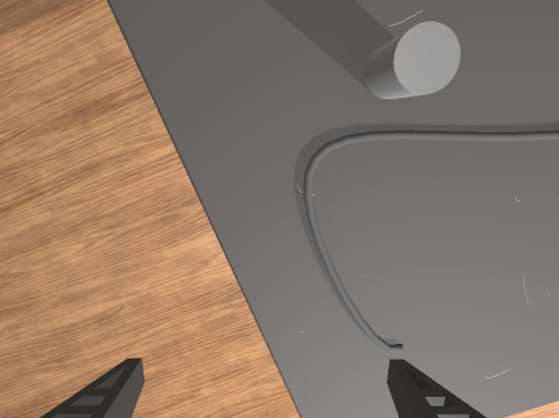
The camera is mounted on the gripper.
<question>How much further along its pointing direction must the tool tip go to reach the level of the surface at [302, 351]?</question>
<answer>18.6 centimeters</answer>
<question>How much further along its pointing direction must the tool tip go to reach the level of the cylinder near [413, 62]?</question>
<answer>12.0 centimeters</answer>
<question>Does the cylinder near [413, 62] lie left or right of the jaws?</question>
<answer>right</answer>
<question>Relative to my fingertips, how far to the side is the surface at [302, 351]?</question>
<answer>right 3.0 centimeters</answer>
